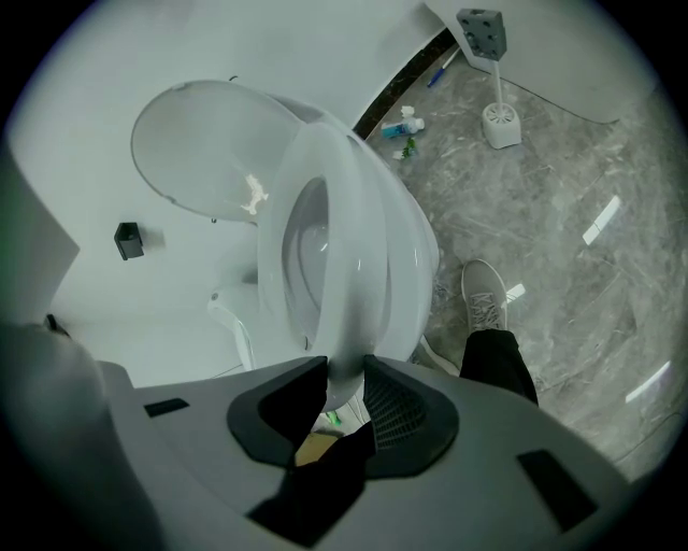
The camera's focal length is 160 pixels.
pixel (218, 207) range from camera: 36.5 cm.
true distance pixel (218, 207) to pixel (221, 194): 4.0 cm.
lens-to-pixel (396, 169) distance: 55.7 cm.
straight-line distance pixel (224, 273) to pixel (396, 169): 126.4 cm.
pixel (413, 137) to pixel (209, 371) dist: 209.8 cm.
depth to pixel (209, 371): 105.9 cm.
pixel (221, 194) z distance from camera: 34.6 cm.
